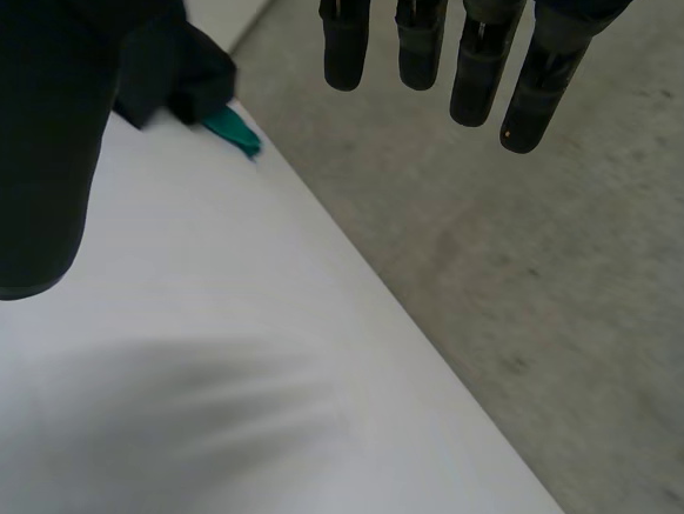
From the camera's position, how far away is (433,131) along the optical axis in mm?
702

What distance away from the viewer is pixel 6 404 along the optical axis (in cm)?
17.1

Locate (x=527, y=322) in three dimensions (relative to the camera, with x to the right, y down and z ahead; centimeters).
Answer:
(24.0, 8.5, 60.7)

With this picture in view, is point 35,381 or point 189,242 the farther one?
point 189,242

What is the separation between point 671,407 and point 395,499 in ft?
1.29

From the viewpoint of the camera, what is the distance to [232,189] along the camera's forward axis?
1.659 feet

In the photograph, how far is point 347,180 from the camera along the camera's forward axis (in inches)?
30.07

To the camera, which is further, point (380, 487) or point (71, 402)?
point (380, 487)

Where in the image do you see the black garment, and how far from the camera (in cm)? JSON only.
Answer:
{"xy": [179, 67], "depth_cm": 51.0}

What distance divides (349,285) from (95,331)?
37.1cm

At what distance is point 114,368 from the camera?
21.9cm

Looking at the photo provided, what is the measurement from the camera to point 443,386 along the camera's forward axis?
56.5 centimetres

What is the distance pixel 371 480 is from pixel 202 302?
16.4 centimetres

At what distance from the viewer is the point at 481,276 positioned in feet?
2.11

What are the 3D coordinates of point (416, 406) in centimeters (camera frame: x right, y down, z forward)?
(7.2, 14.5, 45.4)

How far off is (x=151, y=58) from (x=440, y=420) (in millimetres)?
464

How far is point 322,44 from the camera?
82.4 cm

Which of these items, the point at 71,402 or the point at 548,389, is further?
the point at 548,389
